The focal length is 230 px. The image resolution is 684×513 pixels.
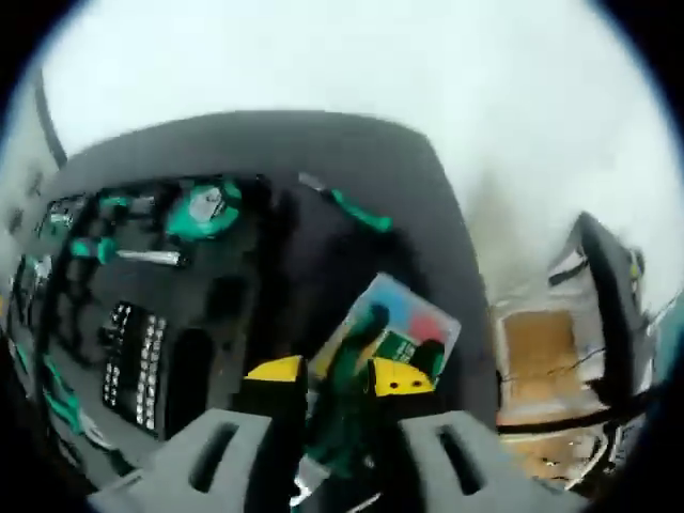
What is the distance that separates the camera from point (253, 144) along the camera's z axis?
0.847ft

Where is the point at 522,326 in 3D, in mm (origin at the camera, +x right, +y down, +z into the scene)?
(899, 342, 807)

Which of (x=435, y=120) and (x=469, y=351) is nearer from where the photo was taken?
(x=469, y=351)

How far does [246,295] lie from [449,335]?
136mm

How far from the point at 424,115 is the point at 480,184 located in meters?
0.221

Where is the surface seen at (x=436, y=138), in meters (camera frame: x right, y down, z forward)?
(0.187, -0.229, 0.364)

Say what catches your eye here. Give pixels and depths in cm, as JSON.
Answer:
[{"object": "toolbox", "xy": [230, 294], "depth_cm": 12.3}]

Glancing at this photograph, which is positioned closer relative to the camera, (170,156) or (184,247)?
(184,247)

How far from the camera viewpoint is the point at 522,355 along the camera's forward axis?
73.6 centimetres

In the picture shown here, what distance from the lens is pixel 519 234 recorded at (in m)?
0.544

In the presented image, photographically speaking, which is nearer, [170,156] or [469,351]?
[469,351]

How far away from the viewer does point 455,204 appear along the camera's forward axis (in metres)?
0.243

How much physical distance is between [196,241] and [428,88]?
1.309 ft

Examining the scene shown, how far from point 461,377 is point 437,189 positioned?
0.211 meters

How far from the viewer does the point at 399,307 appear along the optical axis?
0.483 feet

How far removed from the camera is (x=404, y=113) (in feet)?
1.096

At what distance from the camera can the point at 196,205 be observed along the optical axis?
15.0 cm

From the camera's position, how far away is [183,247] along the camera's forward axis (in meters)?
0.137
